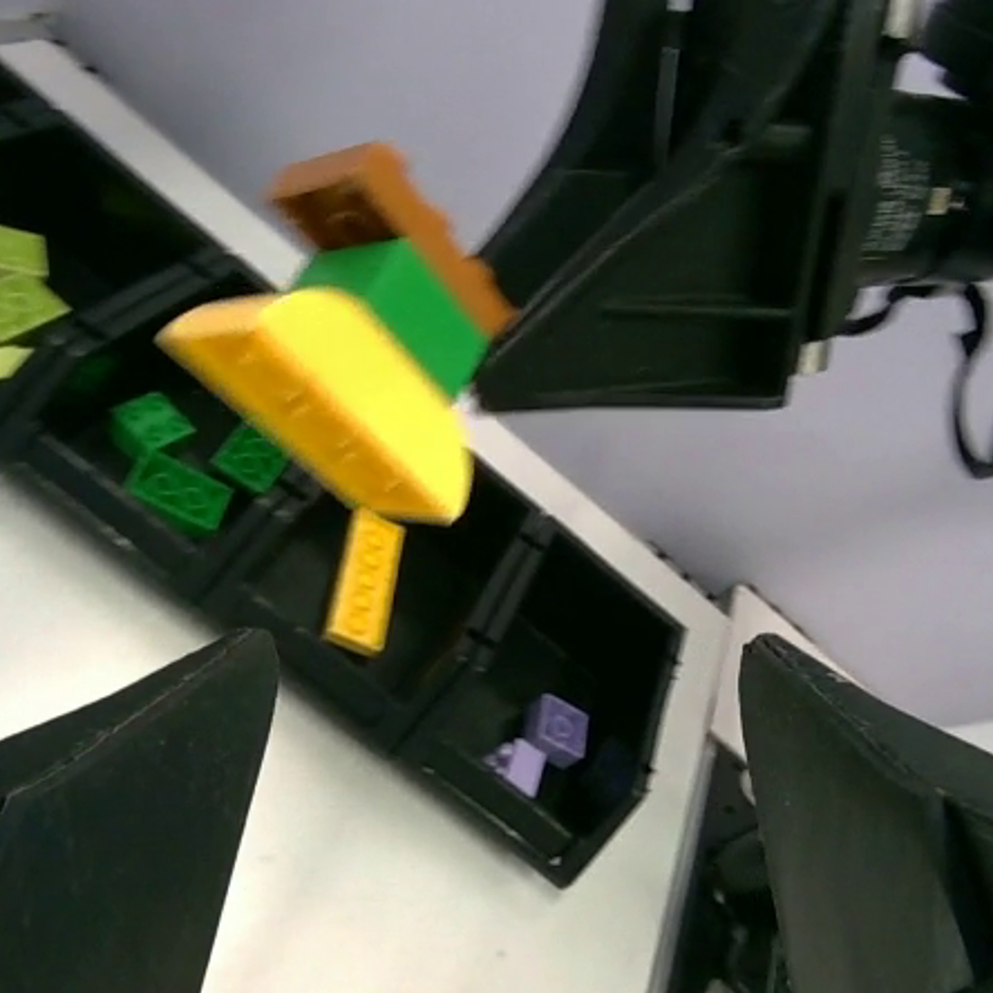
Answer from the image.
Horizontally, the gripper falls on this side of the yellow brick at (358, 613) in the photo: right
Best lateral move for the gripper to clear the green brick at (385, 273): right.
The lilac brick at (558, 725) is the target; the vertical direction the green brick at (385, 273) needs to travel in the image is down.
